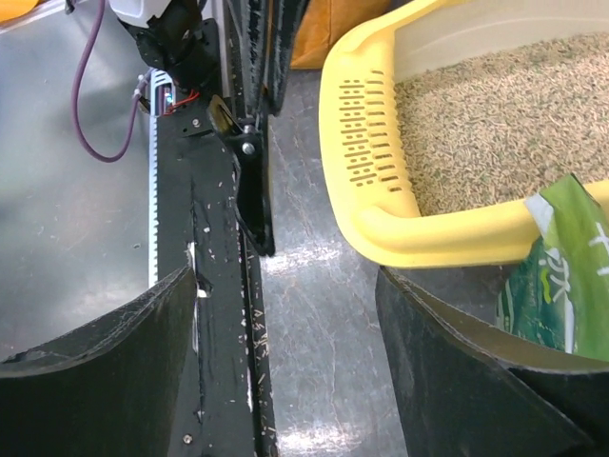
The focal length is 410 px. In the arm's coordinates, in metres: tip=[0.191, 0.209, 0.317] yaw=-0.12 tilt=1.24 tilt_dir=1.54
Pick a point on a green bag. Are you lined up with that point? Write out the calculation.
Green bag: pixel (579, 305)
Spot straight below the gripper: (365, 341)
Error right in the image ≈ 0.135 m
Error up in the image ≈ 0.001 m
Image right, in the arm's axes = (cos(yaw), sin(yaw)) = (cos(-0.12), sin(-0.12)) = (0.993, -0.120)
Image up, in the arm's axes = (-sin(yaw), cos(yaw)) = (0.120, 0.993)
Move = error right · image right + error up · image up = 0.135 · (0.993, -0.120) + 0.001 · (0.120, 0.993) = (0.134, -0.015) m
Target = tip + move = (0.191, 0.209) + (0.134, -0.015) = (0.325, 0.194) m
Length of the move = √(0.134² + (-0.015)²) = 0.135 m
Lined up (within 0.02 m)? 0.135 ≥ 0.02, so no
